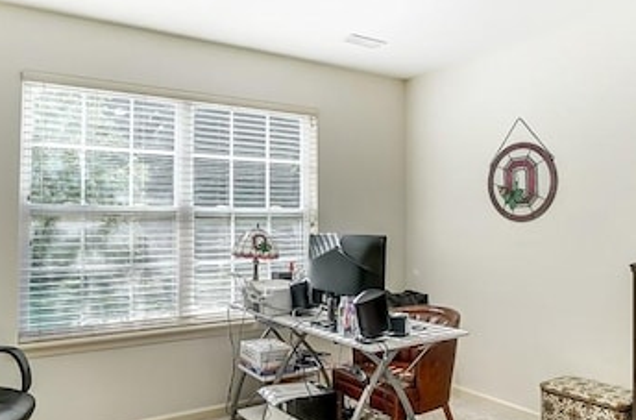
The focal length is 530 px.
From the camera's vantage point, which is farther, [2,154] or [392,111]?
[392,111]

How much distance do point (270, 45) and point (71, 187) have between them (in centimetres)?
164

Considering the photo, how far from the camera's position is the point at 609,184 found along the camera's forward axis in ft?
10.3

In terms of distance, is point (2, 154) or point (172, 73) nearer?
point (2, 154)

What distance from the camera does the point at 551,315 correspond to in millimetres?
3428

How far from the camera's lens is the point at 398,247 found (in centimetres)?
454

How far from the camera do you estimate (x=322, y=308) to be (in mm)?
3126

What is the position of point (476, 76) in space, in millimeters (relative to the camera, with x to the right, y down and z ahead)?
(1187, -994, 3974)

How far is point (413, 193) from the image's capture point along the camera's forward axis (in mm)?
4519

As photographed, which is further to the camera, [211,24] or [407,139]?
[407,139]

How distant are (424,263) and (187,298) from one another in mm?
1965

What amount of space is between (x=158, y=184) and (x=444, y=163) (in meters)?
2.21

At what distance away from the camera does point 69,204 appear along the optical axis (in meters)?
3.17

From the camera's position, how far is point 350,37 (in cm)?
359

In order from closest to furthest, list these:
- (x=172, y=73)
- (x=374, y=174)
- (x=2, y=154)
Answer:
(x=2, y=154) < (x=172, y=73) < (x=374, y=174)

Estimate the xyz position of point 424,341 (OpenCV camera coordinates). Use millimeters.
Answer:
(527, 653, 2583)

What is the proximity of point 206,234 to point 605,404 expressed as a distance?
8.56 feet

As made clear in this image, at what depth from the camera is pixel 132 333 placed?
3275 millimetres

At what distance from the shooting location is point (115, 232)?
3.31m

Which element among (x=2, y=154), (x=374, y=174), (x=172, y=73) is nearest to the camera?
(x=2, y=154)

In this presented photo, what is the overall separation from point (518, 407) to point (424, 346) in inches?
47.8

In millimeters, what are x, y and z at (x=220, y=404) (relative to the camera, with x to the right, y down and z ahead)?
(-669, 1342, 3590)

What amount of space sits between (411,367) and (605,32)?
90.3 inches
